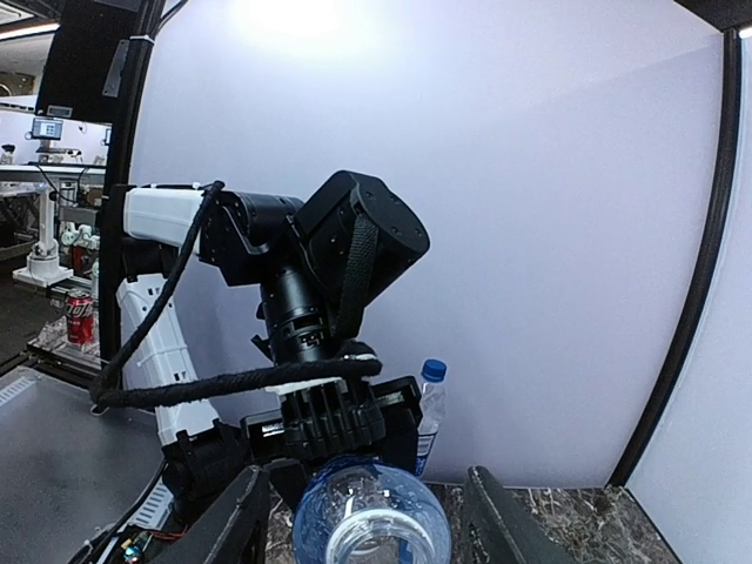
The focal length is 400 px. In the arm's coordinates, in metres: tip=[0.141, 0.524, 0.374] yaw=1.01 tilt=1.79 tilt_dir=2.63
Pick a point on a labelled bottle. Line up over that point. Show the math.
Labelled bottle: at (435, 369)
Where the gripper would land: (352, 533)
Error right in the image ≈ 0.112 m
Error up in the image ≈ 0.381 m
Image right, in the arm's axes = (cos(yaw), sin(yaw)) = (cos(1.01), sin(1.01)) = (0.532, 0.847)
Image up, in the arm's axes = (-sin(yaw), cos(yaw)) = (-0.847, 0.532)
Move = error right × image right + error up × image up = 0.112 × (0.532, 0.847) + 0.381 × (-0.847, 0.532) = (-0.263, 0.298) m
Goal = tip + move = (0.141, 0.524) + (-0.263, 0.298) = (-0.122, 0.822) m
Length of the move = √((-0.263)² + 0.298²) = 0.397 m
Lined up before moving (within 0.02 m)? 0.397 ≥ 0.02, so no
